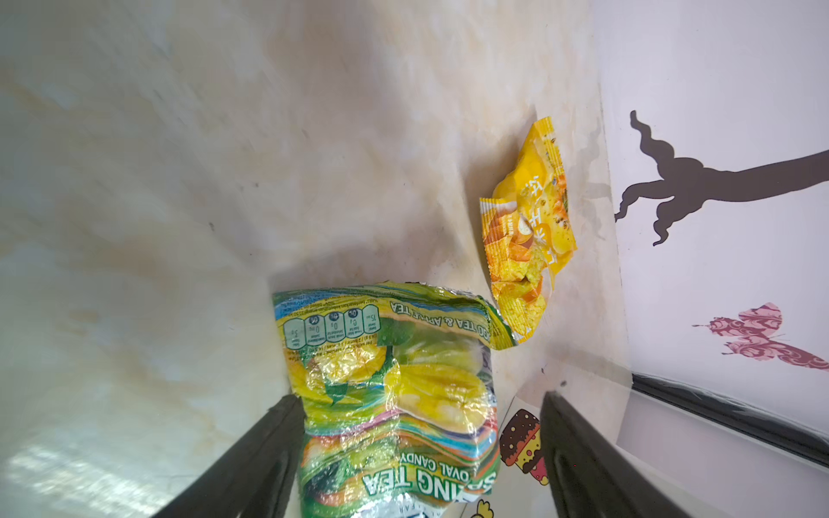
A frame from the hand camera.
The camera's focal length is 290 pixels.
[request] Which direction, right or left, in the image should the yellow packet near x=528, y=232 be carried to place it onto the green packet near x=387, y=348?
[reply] left
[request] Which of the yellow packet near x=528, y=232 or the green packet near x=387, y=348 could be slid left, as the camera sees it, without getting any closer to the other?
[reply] the green packet
